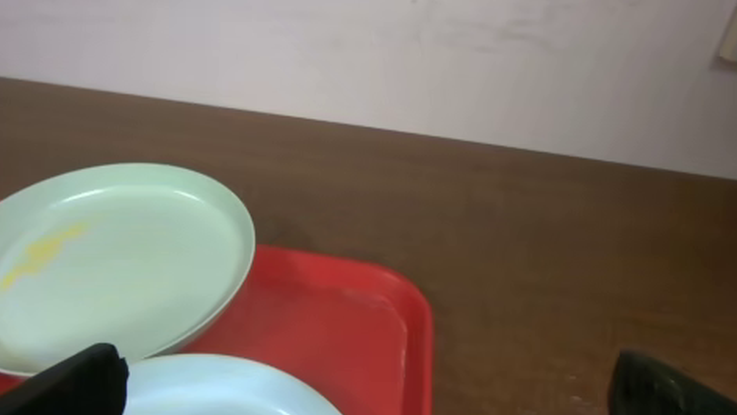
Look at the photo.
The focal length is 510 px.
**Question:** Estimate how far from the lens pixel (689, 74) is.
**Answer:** ~57.1 cm

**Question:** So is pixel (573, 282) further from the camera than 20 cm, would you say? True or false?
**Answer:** true

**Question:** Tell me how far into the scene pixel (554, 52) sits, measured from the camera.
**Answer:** ~56.8 cm

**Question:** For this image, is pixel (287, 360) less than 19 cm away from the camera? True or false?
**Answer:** false

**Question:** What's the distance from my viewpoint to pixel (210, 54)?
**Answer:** ~59.2 cm

